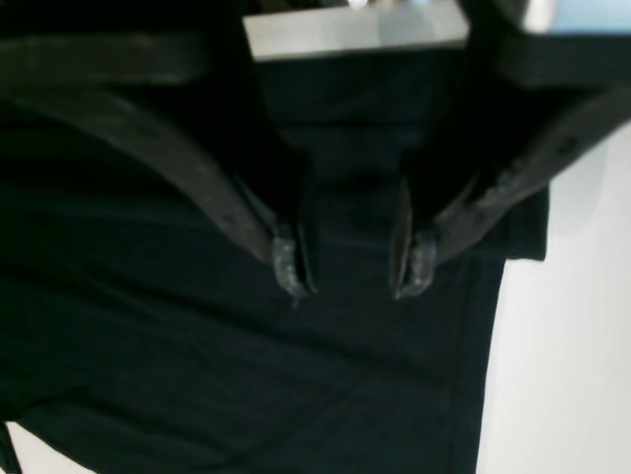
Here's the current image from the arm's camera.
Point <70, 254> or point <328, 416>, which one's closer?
Point <328, 416>
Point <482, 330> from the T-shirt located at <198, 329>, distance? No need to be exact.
18 cm
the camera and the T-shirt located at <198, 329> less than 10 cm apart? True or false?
False
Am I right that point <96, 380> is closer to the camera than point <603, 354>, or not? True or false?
False
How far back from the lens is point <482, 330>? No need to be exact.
17 cm
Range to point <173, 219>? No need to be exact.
22 cm
